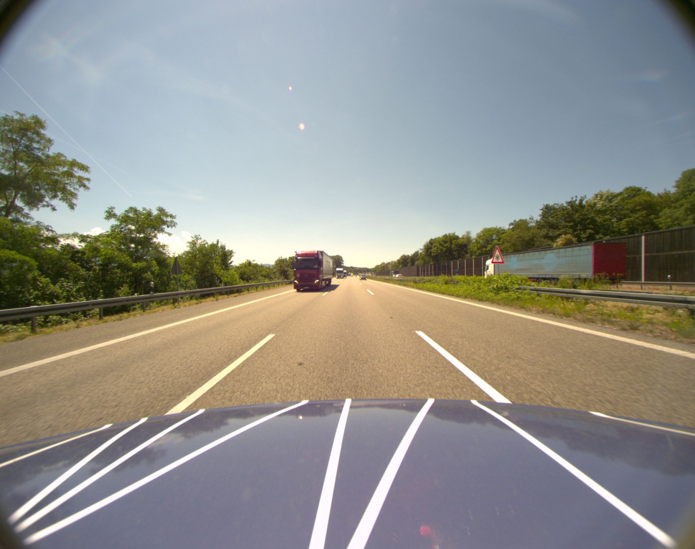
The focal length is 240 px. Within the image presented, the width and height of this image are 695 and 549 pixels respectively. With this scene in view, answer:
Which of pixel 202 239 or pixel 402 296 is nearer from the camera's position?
pixel 402 296

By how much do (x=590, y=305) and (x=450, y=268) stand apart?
64293mm

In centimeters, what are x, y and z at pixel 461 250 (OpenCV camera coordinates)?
(3166, -742, 6837)

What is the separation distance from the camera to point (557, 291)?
9.97 meters

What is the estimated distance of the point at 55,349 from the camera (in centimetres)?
609

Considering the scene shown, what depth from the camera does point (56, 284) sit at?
10700 millimetres

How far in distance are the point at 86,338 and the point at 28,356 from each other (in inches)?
64.3

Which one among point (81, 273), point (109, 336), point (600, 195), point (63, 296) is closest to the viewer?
point (109, 336)

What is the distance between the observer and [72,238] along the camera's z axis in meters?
15.7

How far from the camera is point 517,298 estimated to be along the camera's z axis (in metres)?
11.0

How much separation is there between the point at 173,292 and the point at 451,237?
73.1 m

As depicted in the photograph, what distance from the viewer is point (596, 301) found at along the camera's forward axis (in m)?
8.12

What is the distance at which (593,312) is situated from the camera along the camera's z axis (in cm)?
814

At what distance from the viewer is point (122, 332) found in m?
7.79

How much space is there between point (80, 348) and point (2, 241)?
10017 millimetres

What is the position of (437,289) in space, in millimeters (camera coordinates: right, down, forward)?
(6839, 971, 18888)

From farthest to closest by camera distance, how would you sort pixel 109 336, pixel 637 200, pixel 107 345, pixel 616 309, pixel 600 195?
pixel 600 195 > pixel 637 200 > pixel 616 309 > pixel 109 336 > pixel 107 345

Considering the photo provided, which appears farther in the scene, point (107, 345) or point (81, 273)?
point (81, 273)

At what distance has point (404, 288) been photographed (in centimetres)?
2606

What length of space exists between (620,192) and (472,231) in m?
26.6

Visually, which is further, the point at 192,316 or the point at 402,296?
the point at 402,296

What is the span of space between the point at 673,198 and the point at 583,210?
1295 centimetres

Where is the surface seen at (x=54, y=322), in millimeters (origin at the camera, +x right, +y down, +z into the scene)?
(-10655, 1639, 8816)
